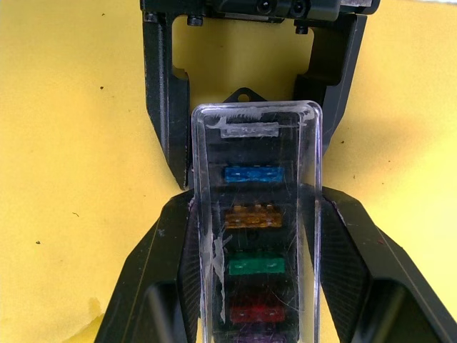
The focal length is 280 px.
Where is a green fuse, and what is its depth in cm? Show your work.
Position in the image: (245, 264)
Edge pixels: (228, 264), (284, 262)
Size in the image = √((284 − 228)² + (264 − 262)²) = 56 px
Real size ≈ 1.8 cm
Distance from the camera = focal length × real size ÷ size in the image = 280 × 1.8 ÷ 56 = 9.0 cm
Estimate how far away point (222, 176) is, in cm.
9.1
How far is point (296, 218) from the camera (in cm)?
9.1
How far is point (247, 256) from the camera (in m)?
0.09
